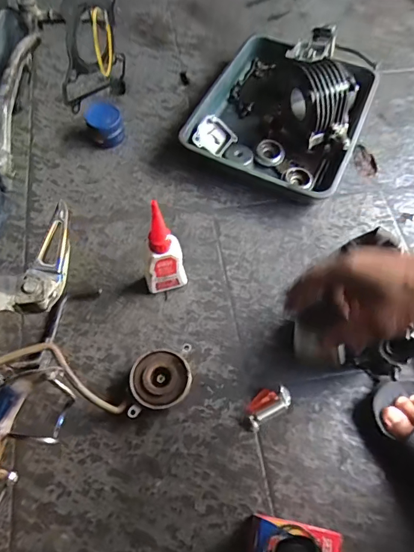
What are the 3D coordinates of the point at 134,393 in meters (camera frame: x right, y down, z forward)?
(-0.089, 0.145, 0.496)

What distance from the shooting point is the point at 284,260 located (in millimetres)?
624

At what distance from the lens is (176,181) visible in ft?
2.288

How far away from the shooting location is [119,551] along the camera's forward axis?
1.466 feet

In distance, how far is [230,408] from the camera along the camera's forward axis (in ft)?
1.714

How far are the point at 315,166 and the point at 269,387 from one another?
0.402m

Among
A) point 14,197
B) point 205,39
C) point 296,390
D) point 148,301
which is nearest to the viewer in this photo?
point 296,390

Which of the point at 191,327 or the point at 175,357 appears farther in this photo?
the point at 191,327

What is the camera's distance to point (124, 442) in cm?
50.1

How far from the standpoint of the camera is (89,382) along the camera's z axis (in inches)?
20.87

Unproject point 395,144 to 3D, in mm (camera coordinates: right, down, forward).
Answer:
(345, -241, 737)

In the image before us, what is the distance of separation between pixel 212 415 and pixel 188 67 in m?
0.727

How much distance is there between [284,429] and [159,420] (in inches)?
6.28

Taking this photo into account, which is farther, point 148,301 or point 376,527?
point 148,301

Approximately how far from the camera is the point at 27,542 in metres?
0.450

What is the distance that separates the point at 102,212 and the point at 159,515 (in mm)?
451

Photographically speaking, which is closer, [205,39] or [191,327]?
[191,327]

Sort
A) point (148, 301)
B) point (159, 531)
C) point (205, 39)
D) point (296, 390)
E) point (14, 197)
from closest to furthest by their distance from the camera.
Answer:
point (159, 531) → point (296, 390) → point (148, 301) → point (14, 197) → point (205, 39)

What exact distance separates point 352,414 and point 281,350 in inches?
4.74

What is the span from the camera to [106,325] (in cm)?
57.5

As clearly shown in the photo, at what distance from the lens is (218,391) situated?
0.532 meters

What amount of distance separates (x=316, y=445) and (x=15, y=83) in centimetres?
51.4

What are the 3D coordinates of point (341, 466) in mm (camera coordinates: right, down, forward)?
(164, 233, 491)
